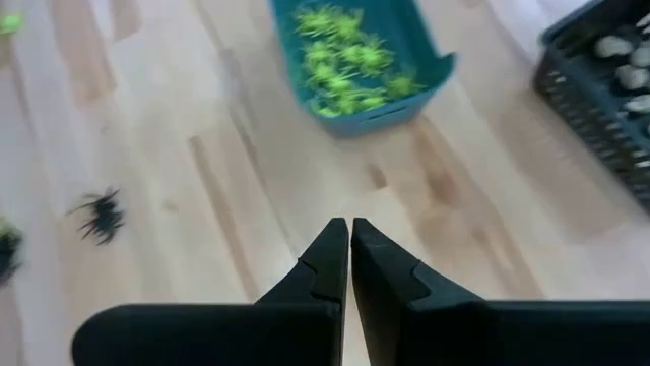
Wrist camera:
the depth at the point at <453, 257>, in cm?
roughly 23.0 cm
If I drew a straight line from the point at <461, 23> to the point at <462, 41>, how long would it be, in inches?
roughly 0.6 in
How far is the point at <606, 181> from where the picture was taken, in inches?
roughly 9.0 in
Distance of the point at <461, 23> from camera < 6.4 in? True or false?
false
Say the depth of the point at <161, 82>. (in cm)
roughly 29.4 cm
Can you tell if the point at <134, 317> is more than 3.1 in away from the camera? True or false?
false
